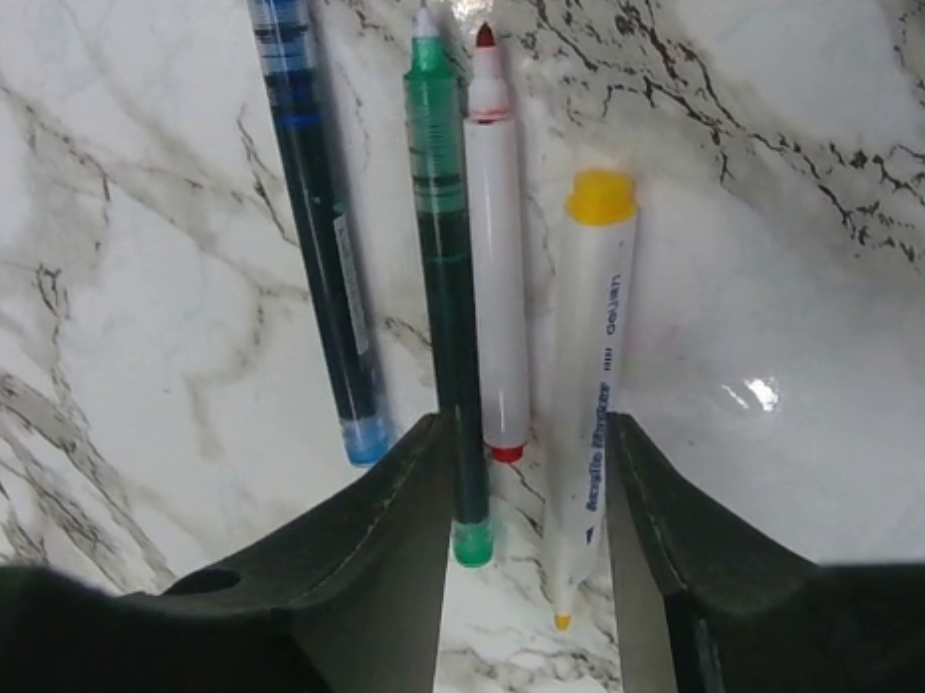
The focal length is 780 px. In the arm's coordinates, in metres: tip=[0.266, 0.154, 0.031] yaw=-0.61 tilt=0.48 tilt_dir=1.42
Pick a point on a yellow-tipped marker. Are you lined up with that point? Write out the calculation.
Yellow-tipped marker: at (591, 385)
Spot straight below the gripper: (543, 400)
Offset right in the picture ≈ 0.011 m
Offset up in the picture ≈ 0.007 m
Picture right, in the arm's axes = (cos(yaw), sin(yaw)) = (cos(-0.61), sin(-0.61)) = (0.820, -0.573)
Picture up, in the arm's axes = (-sin(yaw), cos(yaw)) = (0.573, 0.820)
Move = offset right × picture right + offset up × picture up = 0.011 × (0.820, -0.573) + 0.007 × (0.573, 0.820) = (0.013, -0.001) m
Goal = tip + move = (0.266, 0.154) + (0.013, -0.001) = (0.279, 0.153) m
Length of the move = √(0.013² + (-0.001)²) = 0.013 m
Lined up (within 0.02 m)? 0.013 < 0.02, so yes
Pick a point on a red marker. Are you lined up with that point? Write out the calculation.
Red marker: at (496, 245)
Spot straight below the gripper: (543, 400)
Offset right in the picture ≈ -0.008 m
Offset up in the picture ≈ 0.034 m
Picture right, in the arm's axes = (cos(yaw), sin(yaw)) = (cos(-0.61), sin(-0.61)) = (0.820, -0.573)
Picture up, in the arm's axes = (-sin(yaw), cos(yaw)) = (0.573, 0.820)
Move = offset right × picture right + offset up × picture up = -0.008 × (0.820, -0.573) + 0.034 × (0.573, 0.820) = (0.013, 0.032) m
Goal = tip + move = (0.266, 0.154) + (0.013, 0.032) = (0.279, 0.186) m
Length of the move = √(0.013² + 0.032²) = 0.035 m
Lined up (within 0.02 m)? 0.035 ≥ 0.02, so no
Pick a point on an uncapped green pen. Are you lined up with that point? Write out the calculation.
Uncapped green pen: at (448, 285)
Spot straight below the gripper: (543, 400)
Offset right in the picture ≈ -0.017 m
Offset up in the picture ≈ 0.026 m
Picture right, in the arm's axes = (cos(yaw), sin(yaw)) = (cos(-0.61), sin(-0.61)) = (0.820, -0.573)
Picture up, in the arm's axes = (-sin(yaw), cos(yaw)) = (0.573, 0.820)
Move = offset right × picture right + offset up × picture up = -0.017 × (0.820, -0.573) + 0.026 × (0.573, 0.820) = (0.001, 0.031) m
Goal = tip + move = (0.266, 0.154) + (0.001, 0.031) = (0.267, 0.185) m
Length of the move = √(0.001² + 0.031²) = 0.031 m
Lined up (within 0.02 m)? 0.031 ≥ 0.02, so no
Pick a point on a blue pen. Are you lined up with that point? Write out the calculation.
Blue pen: at (311, 186)
Spot straight below the gripper: (543, 400)
Offset right in the picture ≈ -0.043 m
Offset up in the picture ≈ 0.044 m
Picture right, in the arm's axes = (cos(yaw), sin(yaw)) = (cos(-0.61), sin(-0.61)) = (0.820, -0.573)
Picture up, in the arm's axes = (-sin(yaw), cos(yaw)) = (0.573, 0.820)
Move = offset right × picture right + offset up × picture up = -0.043 × (0.820, -0.573) + 0.044 × (0.573, 0.820) = (-0.010, 0.061) m
Goal = tip + move = (0.266, 0.154) + (-0.010, 0.061) = (0.256, 0.215) m
Length of the move = √((-0.010)² + 0.061²) = 0.062 m
Lined up (within 0.02 m)? 0.062 ≥ 0.02, so no
